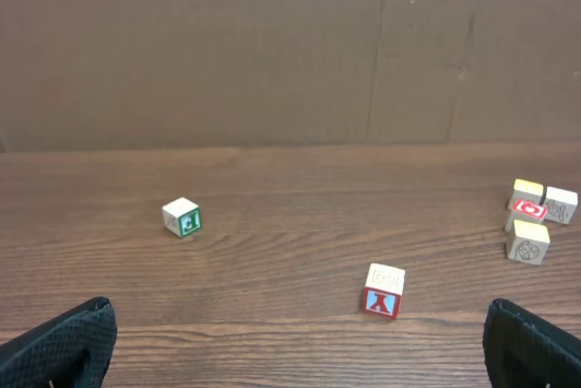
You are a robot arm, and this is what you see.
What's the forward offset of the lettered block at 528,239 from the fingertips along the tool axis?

22.0 cm

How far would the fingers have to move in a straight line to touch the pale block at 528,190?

43.4 cm

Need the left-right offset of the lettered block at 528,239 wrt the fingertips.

right by 22.9 cm

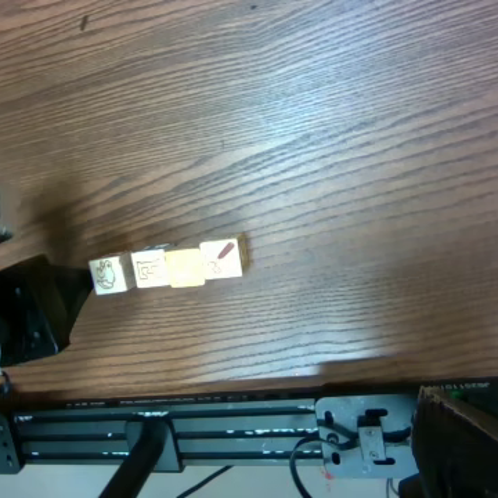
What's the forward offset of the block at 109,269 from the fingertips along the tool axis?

26.5 cm

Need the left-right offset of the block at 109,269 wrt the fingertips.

left by 7.3 cm

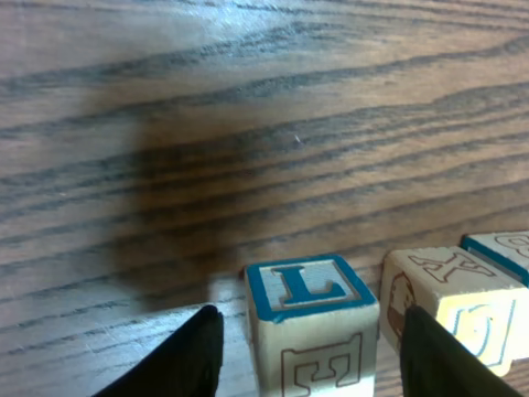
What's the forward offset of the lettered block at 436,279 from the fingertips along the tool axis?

1.0 cm

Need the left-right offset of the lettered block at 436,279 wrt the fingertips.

right by 3.7 cm

